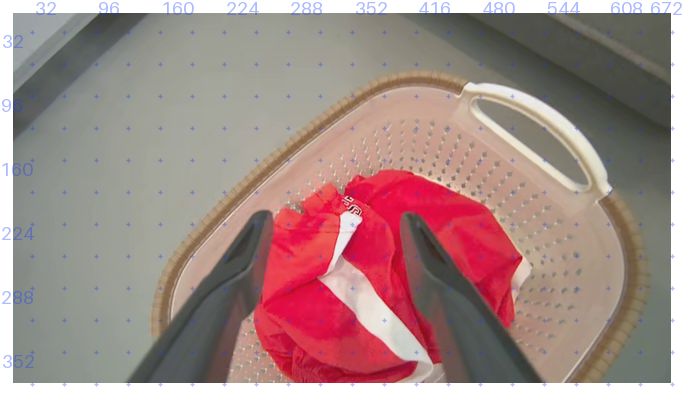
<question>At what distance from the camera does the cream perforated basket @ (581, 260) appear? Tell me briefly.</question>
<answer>Estimated at 234 mm.</answer>
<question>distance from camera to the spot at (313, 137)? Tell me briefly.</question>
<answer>254 mm or so.</answer>
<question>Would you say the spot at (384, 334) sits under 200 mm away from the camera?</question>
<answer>No</answer>
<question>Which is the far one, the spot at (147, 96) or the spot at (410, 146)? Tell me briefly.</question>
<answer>Farther: the spot at (147, 96)</answer>
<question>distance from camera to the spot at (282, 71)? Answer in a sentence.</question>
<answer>Its depth is about 456 mm.</answer>
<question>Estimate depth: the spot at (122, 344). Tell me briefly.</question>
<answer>Approximately 370 mm.</answer>
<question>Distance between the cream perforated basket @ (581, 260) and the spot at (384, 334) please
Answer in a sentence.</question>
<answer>The distance is about 153 mm.</answer>
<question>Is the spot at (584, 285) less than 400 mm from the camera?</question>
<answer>Yes</answer>
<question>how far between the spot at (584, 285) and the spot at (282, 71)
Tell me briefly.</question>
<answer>Approximately 421 mm.</answer>
